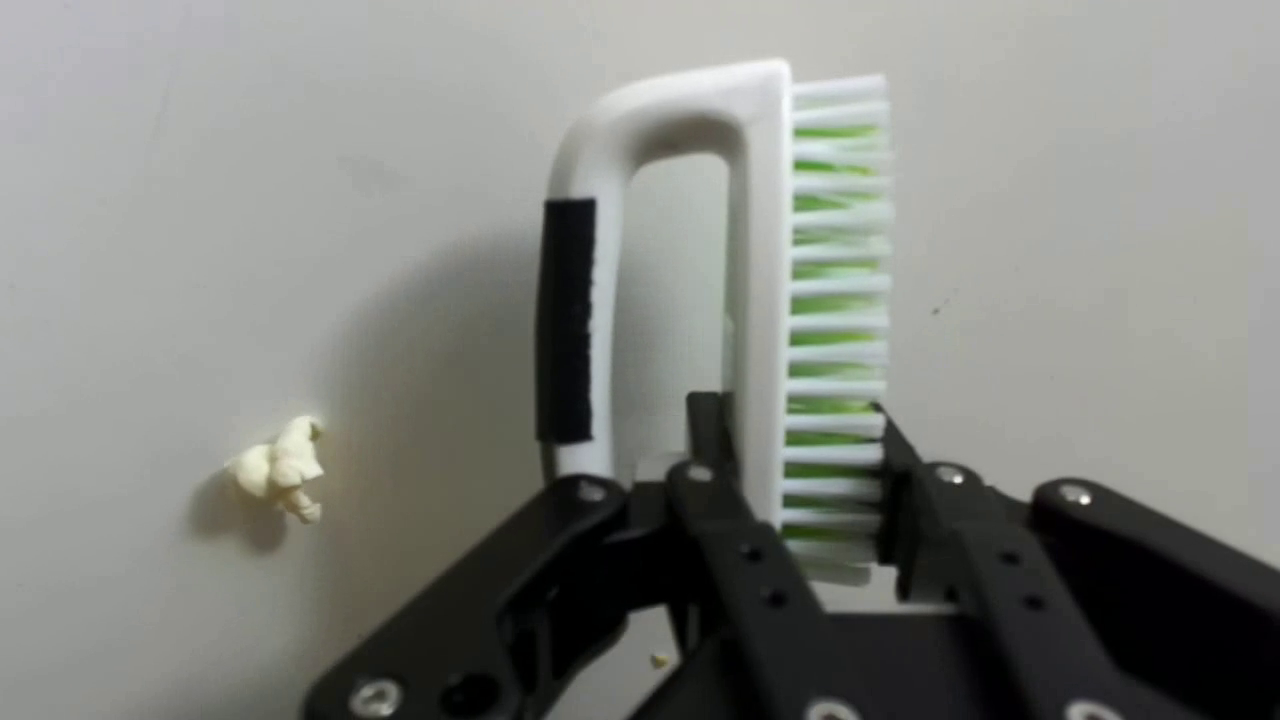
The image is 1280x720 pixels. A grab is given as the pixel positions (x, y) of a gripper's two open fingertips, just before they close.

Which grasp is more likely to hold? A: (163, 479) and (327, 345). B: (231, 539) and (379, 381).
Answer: B

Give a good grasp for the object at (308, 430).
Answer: [[220, 406], [379, 507]]

